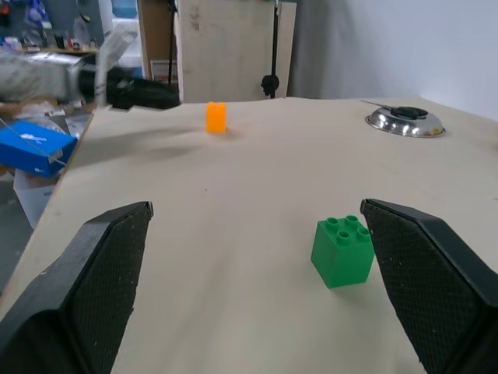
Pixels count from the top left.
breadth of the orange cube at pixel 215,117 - 3.2 centimetres
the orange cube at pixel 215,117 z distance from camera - 48.8 centimetres
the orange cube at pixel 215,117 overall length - 4.7 centimetres
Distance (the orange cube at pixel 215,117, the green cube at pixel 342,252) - 33.6 centimetres
